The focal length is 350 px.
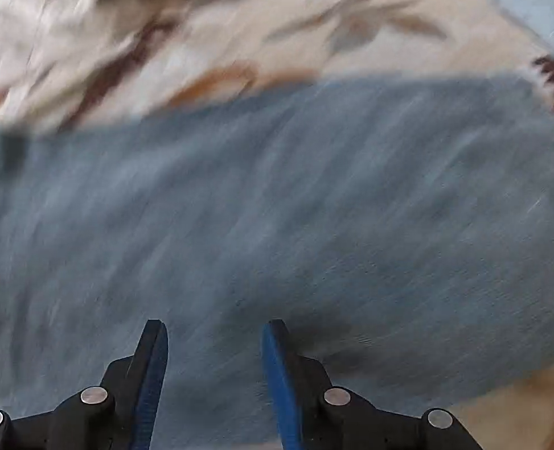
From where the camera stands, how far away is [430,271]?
0.14 m

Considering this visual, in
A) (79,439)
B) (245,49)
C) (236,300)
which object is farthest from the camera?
(245,49)

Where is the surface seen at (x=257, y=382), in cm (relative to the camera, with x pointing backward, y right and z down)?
(-12.5, -0.6, 6.1)

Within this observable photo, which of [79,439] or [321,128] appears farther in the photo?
[321,128]

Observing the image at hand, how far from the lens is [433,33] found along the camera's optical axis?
0.813ft

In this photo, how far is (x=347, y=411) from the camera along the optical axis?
0.247ft

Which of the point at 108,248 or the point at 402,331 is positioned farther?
the point at 108,248

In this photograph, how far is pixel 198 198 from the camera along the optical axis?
0.17m

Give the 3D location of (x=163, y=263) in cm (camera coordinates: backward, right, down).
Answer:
(-15.7, -5.3, 1.8)

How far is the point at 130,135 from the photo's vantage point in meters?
0.20

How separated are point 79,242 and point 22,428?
126 mm

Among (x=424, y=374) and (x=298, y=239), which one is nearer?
(x=424, y=374)

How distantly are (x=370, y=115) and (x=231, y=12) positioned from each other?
0.21 m

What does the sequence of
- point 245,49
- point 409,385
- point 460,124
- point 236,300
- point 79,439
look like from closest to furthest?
point 79,439 < point 409,385 < point 236,300 < point 460,124 < point 245,49

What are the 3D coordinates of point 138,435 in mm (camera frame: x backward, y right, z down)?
(-65, -30, 49)

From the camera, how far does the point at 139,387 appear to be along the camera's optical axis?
3.11 inches

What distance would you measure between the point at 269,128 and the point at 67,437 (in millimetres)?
175

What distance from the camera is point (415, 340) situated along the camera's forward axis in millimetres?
128

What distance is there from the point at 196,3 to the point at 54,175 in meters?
0.27

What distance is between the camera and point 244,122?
7.77 inches

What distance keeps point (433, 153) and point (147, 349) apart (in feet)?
0.55

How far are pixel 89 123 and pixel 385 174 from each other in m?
0.21

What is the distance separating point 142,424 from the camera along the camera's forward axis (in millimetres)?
72
